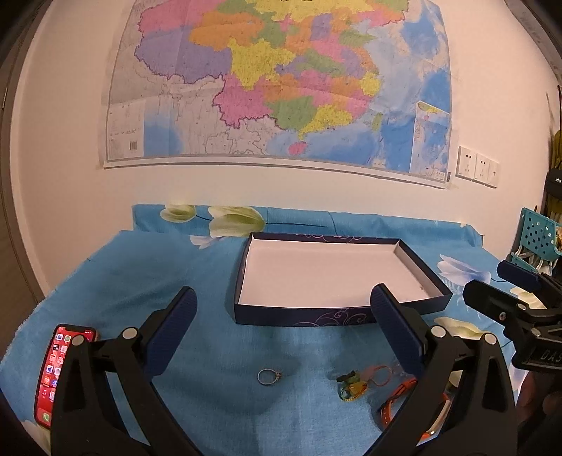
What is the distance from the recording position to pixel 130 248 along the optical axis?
1.073 feet

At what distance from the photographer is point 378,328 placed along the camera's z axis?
0.220m

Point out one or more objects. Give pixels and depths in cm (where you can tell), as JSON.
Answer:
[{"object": "teal perforated basket", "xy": [535, 235]}, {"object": "red phone", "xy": [52, 371]}, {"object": "shallow dark blue box", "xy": [302, 317], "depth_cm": 21.7}, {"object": "silver ring", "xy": [268, 377]}, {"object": "small green-yellow trinket", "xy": [351, 384], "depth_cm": 14.8}, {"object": "orange wristband", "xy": [393, 403]}]

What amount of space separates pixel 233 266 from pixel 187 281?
7.7 centimetres

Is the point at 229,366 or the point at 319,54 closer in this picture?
the point at 229,366

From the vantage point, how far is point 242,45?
33.1 cm

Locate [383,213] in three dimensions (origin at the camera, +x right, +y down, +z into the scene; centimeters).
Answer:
(24.3, -3.1, 48.1)

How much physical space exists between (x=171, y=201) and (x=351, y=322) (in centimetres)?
44.2

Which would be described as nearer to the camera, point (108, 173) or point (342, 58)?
point (342, 58)

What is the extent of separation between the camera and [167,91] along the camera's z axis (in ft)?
1.183

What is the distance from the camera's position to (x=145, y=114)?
375 millimetres

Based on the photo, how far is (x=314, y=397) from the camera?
0.142m

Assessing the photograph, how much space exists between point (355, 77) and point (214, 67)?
0.301 metres

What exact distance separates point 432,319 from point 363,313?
118mm

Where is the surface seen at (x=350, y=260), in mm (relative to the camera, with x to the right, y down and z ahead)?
(119, 60, 362)

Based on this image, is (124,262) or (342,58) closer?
(124,262)

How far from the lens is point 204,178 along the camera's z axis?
440 millimetres

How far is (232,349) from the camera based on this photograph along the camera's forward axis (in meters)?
0.186
